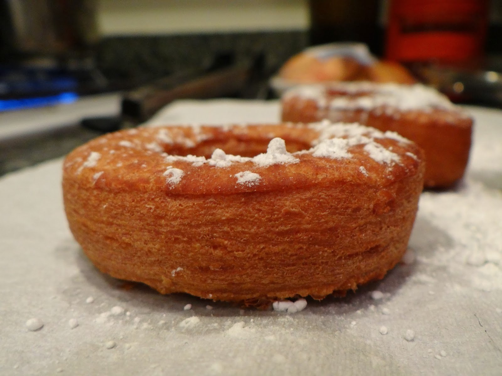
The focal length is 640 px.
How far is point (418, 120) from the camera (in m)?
0.222
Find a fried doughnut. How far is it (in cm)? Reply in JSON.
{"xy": [246, 206], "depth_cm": 14.4}
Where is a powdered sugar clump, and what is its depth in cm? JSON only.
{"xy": [275, 154], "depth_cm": 15.2}
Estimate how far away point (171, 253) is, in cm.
14.9
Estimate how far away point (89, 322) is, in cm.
14.8
